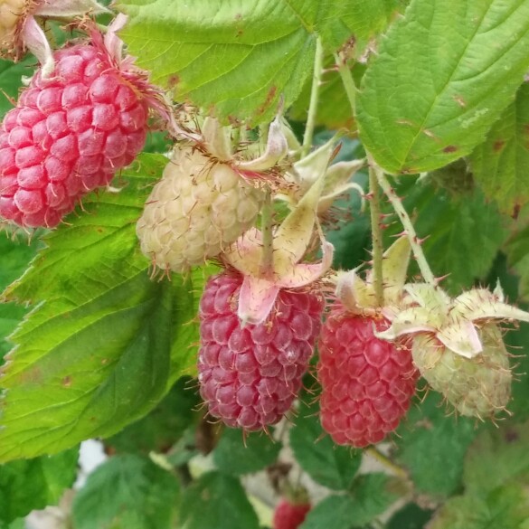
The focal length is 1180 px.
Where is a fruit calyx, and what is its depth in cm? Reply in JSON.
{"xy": [278, 258], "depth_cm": 21.8}
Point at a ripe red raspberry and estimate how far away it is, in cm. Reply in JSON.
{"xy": [254, 353], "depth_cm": 21.3}
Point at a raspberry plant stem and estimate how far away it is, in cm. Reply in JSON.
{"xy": [376, 237], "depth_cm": 21.8}
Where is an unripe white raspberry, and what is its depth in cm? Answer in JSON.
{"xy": [195, 211], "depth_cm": 19.9}
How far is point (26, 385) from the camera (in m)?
0.24
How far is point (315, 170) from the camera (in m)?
0.22
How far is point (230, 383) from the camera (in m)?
0.22
